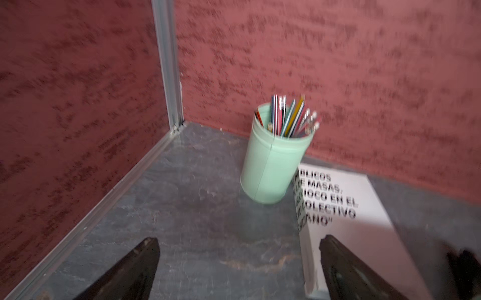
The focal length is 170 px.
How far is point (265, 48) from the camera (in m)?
0.38
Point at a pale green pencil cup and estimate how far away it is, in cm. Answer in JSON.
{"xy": [274, 154], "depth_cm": 26.5}
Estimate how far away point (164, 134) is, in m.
0.52
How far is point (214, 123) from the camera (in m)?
0.53
